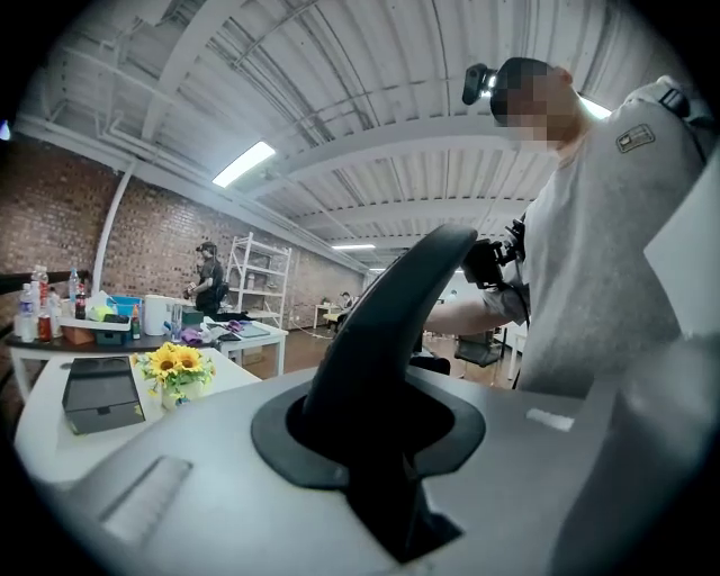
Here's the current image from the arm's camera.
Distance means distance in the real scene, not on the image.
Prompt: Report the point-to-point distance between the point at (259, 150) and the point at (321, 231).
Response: approx 3.33 meters

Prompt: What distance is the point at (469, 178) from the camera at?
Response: The camera is 2.04 meters from the point at (469, 178).

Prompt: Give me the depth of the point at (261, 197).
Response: The depth is 3.04 meters.

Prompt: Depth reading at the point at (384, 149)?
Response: Approximately 1.48 meters.

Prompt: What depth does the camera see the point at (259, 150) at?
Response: Maybe 1.21 meters.

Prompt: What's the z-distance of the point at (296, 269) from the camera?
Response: Depth: 4.43 meters.

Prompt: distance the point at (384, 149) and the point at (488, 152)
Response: Somewhere around 1.35 meters.

